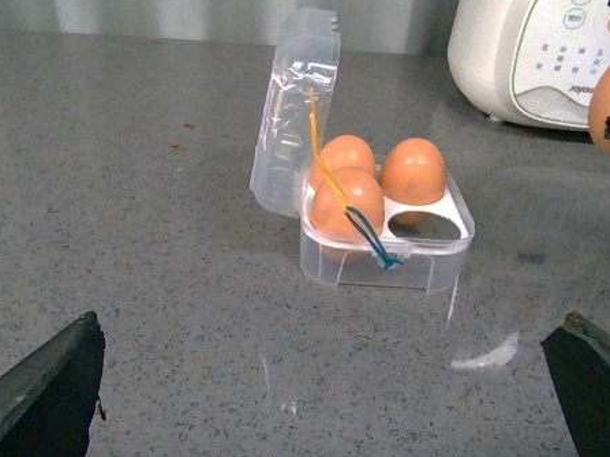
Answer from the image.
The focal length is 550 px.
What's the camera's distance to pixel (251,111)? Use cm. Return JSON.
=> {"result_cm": 54.0}
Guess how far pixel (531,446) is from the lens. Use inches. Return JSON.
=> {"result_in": 9.6}
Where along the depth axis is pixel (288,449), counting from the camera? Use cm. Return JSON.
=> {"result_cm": 23.1}
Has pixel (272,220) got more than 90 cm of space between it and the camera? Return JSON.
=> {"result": false}
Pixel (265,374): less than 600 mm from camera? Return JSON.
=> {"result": true}
